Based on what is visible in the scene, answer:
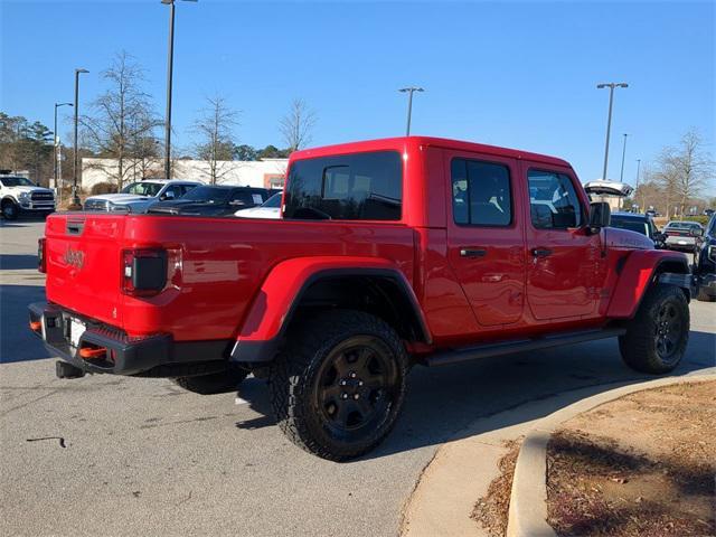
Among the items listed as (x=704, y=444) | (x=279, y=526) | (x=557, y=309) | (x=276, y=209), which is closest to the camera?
(x=279, y=526)

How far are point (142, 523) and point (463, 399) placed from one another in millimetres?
3091

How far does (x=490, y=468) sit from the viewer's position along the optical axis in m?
3.95

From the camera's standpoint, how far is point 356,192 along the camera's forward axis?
16.2 ft

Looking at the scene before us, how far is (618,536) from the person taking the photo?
2902mm

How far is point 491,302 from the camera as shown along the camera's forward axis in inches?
188

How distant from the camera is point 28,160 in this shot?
6862 centimetres

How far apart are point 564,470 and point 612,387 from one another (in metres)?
2.65

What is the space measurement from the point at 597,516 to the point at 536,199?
283cm

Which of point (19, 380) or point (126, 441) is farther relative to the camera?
point (19, 380)

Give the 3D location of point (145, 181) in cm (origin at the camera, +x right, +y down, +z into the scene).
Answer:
(-765, -313, 2292)

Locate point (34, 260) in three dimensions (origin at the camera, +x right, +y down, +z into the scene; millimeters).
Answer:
(-7396, -192, 14508)

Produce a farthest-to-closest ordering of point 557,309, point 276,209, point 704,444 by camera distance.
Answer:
point 276,209, point 557,309, point 704,444

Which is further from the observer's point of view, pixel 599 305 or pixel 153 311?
pixel 599 305

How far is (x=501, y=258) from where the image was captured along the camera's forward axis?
4.81m

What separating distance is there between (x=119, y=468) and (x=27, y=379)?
229cm

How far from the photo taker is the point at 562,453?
3.85 metres

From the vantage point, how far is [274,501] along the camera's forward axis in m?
3.45

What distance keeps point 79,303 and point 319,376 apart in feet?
5.01

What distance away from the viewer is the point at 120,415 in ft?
15.6

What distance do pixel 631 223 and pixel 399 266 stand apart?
10.9 m

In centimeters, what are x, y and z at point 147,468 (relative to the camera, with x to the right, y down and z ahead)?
(-127, 120, 382)

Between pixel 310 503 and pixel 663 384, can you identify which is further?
pixel 663 384
